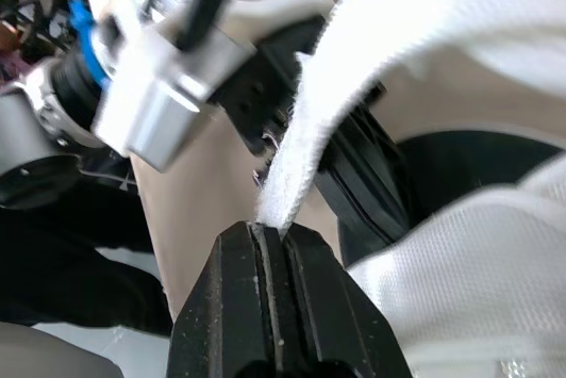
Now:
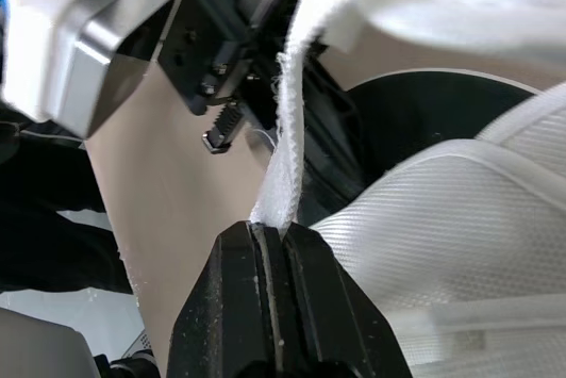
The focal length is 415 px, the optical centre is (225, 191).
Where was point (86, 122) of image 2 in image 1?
[166, 159]
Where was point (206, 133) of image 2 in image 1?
[257, 173]
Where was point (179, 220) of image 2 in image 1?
hidden
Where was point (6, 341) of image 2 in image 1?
[50, 362]
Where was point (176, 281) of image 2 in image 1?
hidden
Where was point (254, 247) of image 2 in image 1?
on the gripper
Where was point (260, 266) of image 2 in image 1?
on the gripper
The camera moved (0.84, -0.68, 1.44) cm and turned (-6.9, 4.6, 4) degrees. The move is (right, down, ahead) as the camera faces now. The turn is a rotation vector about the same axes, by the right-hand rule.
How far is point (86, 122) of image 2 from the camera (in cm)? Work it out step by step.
In image 1: (166, 159)
Lens distortion: small
Without the rotation = (166, 159) rotated by (6.9, -4.6, -4) degrees = (126, 113)
Shift in x = 126 − 86 = 40 px
Pixels from centre = 126 − 225 = -99 px
Depth = (focal length × move right − pixels from centre × move ahead) ÷ shift = (415 × 0.84 − (-99) × 1.44) ÷ 40 = (348.6 − (-142.56)) ÷ 40 = 491.16 ÷ 40 = 12.3 cm
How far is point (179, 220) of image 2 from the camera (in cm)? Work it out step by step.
In image 1: hidden, so can't triangulate
Estimated depth ≈ 25.3 cm
